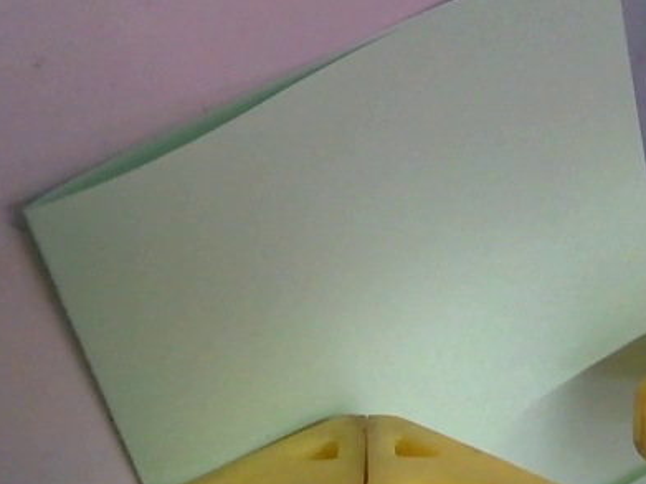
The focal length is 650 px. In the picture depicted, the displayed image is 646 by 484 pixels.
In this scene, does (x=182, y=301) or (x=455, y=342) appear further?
(x=455, y=342)

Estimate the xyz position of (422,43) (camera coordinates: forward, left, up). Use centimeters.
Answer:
(8.6, -1.3, 2.7)

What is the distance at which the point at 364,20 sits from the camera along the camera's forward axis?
0.260ft

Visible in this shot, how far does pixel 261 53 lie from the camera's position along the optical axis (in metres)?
0.07

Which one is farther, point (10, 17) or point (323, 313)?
point (323, 313)

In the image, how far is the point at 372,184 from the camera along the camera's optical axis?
8.6 centimetres

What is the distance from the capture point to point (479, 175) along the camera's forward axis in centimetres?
9.8

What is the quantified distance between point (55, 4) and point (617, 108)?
92 mm

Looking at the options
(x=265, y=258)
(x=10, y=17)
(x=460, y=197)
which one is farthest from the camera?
(x=460, y=197)

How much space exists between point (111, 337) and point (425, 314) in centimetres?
4.9

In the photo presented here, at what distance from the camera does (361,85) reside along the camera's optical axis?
8.1cm

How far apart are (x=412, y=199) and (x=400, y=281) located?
0.040 feet

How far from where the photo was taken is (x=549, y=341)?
112 mm

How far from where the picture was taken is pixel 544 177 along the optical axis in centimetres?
10.4

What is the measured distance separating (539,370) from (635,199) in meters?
0.04

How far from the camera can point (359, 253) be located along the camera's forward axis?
0.287ft

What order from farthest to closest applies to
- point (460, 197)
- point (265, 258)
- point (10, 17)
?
point (460, 197) > point (265, 258) > point (10, 17)

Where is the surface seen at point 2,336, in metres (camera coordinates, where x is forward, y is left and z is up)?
(0.057, 0.027, -0.008)

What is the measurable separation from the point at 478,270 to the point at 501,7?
0.04 metres

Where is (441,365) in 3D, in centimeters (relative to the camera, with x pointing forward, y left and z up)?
(10.3, -1.9, -1.9)

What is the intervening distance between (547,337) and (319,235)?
53 mm

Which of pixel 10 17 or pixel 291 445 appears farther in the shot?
pixel 291 445

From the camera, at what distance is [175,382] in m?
0.07
